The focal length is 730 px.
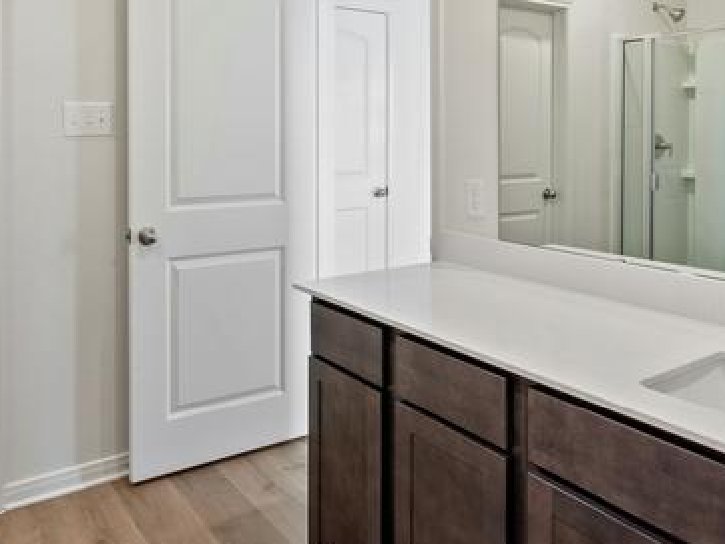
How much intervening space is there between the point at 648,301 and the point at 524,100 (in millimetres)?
670

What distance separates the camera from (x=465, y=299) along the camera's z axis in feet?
6.34

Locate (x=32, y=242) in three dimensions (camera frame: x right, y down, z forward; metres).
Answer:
(-1.17, -0.13, 2.59)

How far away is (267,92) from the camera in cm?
285

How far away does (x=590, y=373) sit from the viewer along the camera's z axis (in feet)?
4.52

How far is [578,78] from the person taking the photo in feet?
6.41

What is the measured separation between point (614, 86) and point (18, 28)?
1980 mm

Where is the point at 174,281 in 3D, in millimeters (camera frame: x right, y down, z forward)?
(-708, 9, 2784)

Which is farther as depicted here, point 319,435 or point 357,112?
point 357,112

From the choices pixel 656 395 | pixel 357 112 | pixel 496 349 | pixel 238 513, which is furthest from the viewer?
pixel 357 112

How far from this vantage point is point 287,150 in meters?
2.95

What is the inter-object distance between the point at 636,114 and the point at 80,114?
1915 millimetres

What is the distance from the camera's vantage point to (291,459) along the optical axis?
3.07 m

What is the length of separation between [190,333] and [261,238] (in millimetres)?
453

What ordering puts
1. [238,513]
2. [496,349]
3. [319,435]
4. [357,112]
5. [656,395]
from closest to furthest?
[656,395] → [496,349] → [319,435] → [238,513] → [357,112]

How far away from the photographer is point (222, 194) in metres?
2.83

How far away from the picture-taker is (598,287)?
1940 mm

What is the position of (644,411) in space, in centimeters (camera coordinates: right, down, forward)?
(44, 20, 121)

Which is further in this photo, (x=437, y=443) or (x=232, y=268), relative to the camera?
(x=232, y=268)

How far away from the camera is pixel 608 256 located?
192 cm

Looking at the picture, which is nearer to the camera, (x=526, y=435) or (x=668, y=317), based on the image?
(x=526, y=435)

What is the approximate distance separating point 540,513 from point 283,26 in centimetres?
211

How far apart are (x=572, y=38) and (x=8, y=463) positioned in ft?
7.66
